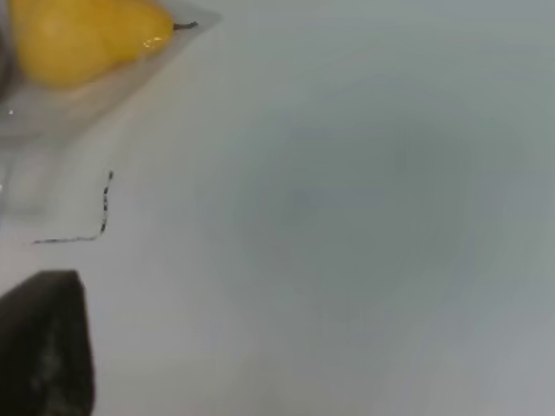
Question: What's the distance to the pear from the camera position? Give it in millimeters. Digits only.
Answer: 495

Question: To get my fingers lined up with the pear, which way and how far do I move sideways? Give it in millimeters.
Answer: 177 to the left

